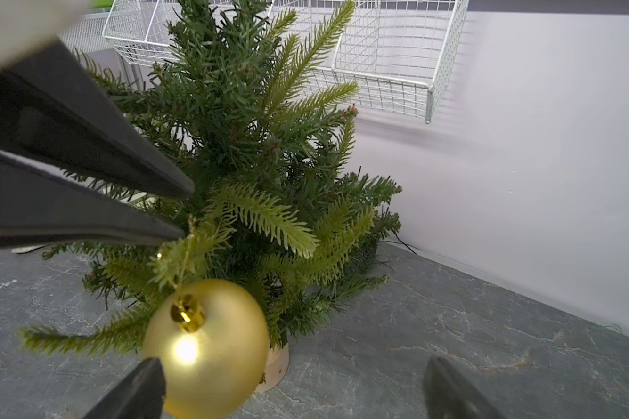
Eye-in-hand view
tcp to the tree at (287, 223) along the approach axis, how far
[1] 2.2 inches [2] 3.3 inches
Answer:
2
